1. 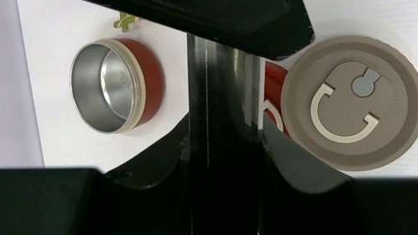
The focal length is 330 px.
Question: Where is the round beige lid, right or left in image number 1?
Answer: Right

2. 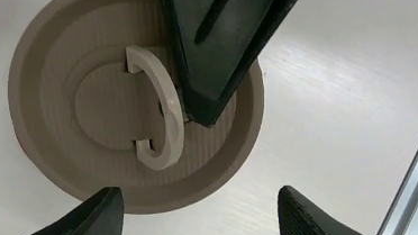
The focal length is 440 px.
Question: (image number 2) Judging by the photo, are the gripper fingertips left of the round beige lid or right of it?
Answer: Right

